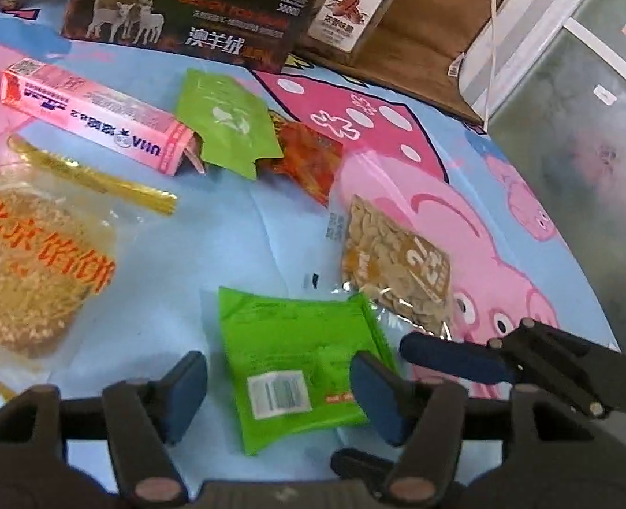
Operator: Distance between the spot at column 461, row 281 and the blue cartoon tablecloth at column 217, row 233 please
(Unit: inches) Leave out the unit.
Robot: 7.0
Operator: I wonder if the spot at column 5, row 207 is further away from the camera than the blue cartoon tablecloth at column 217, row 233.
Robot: No
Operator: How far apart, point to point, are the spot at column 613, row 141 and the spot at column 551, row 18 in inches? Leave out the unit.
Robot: 9.1
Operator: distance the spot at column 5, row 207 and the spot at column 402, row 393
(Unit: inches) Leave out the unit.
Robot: 5.6
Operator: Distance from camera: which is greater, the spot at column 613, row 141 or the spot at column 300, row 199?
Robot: spot at column 613, row 141
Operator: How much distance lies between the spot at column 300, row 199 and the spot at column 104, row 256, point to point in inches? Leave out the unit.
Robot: 5.5
